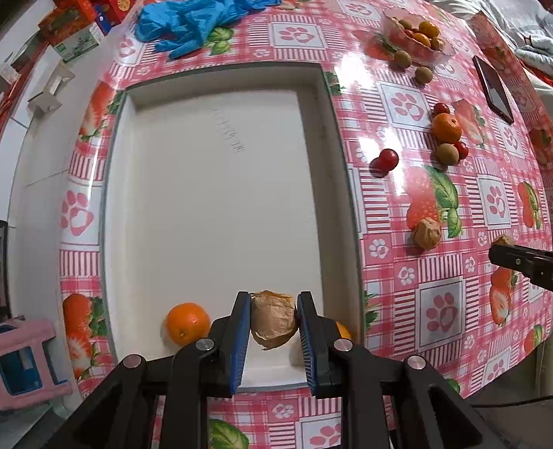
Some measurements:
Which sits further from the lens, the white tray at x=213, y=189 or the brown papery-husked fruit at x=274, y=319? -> The white tray is the farther one.
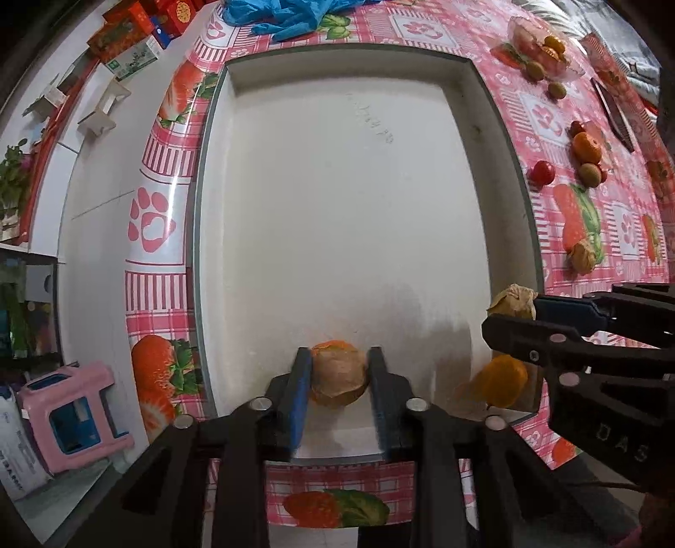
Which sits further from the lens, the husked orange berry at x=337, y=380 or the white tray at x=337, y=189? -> The white tray is the farther one.
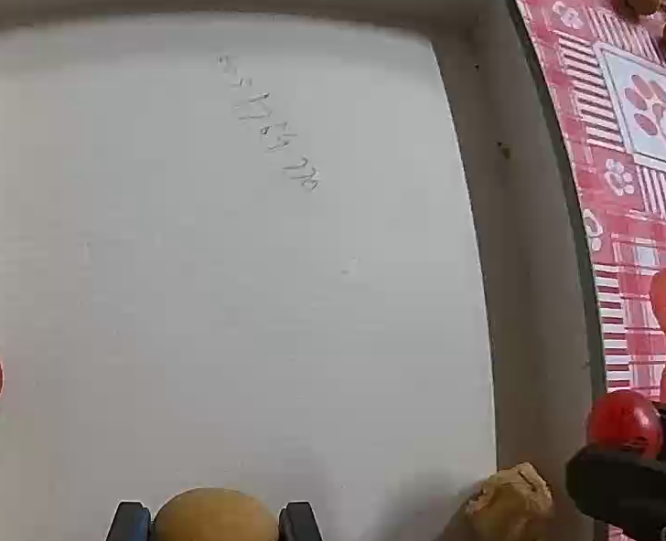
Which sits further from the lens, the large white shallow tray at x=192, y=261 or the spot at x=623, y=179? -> The spot at x=623, y=179 is the farther one.
